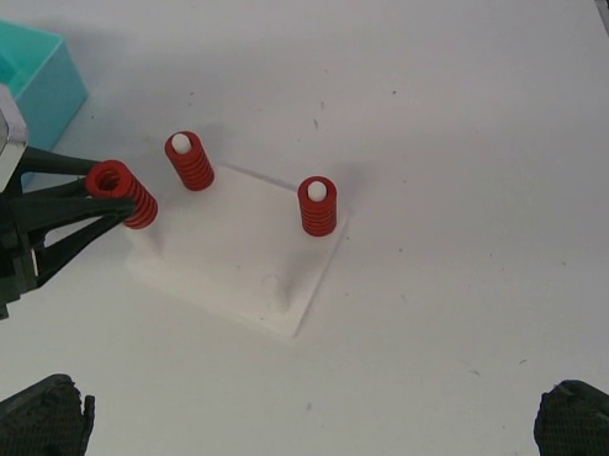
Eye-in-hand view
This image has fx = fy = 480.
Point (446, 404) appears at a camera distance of 36.3 cm.
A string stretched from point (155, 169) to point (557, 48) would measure 44.1 cm.
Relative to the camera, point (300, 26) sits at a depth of 54.9 cm.
